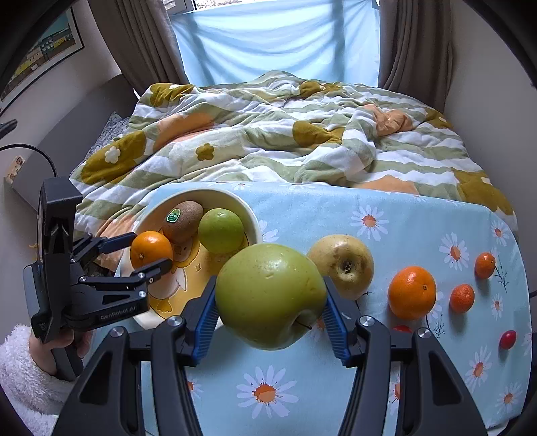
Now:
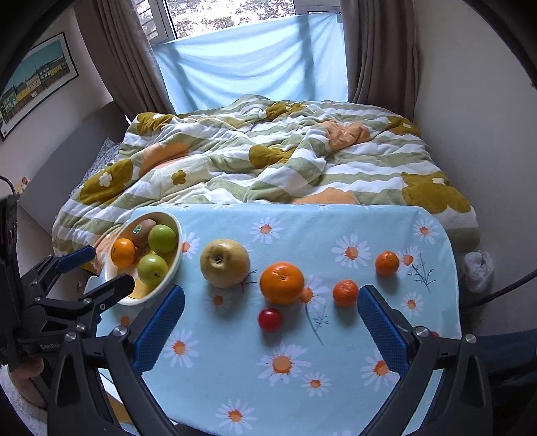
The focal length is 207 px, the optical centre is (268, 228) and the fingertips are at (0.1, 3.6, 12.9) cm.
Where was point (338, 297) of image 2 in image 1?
[460, 304]
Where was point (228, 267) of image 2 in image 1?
[361, 278]
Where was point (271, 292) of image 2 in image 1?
[410, 306]
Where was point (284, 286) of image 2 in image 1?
[427, 298]
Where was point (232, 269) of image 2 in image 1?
[363, 281]
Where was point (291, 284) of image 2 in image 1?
[431, 295]
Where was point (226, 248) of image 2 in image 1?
[357, 251]
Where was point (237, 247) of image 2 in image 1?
[366, 248]
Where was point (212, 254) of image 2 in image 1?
[339, 260]
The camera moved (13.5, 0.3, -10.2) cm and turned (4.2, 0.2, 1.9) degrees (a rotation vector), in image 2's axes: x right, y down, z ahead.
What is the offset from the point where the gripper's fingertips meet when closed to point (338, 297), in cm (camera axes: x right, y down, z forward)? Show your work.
Same point in image 1: (460, 304)
Lens distortion: too large to triangulate
Depth ≈ 24.2 cm
Right of the camera ≈ 9.0 cm
Down from the camera ≈ 8.7 cm
Offset = (right, down, depth) − fingertips = (9.0, 8.7, 24.2) − (0.1, 3.6, 12.9) = (8.9, 5.1, 11.3) cm
Would the fingertips close on that exact spot? no
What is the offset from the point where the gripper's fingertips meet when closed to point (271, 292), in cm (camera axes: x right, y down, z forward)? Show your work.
Same point in image 1: (410, 306)
Lens distortion: too large to triangulate
Depth ≈ 24.8 cm
Right of the camera ≈ 0.4 cm
Down from the camera ≈ 7.9 cm
Offset = (right, down, depth) − fingertips = (0.4, 7.9, 24.8) − (0.1, 3.6, 12.9) = (0.3, 4.3, 11.9) cm
Would the fingertips close on that exact spot? no
